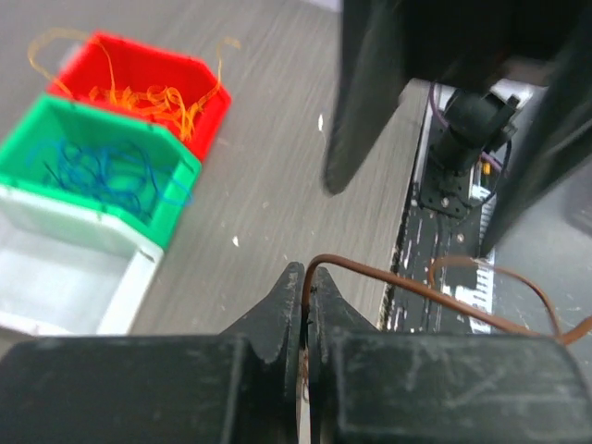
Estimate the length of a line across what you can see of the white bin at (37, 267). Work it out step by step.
Actual span ≈ 12.4 cm
Edges: (18, 331), (54, 200)
Apparent span = √((54 - 18)² + (331 - 200)²) = 136 px
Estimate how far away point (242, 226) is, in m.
0.495
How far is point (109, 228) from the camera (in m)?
0.389
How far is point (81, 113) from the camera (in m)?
0.441
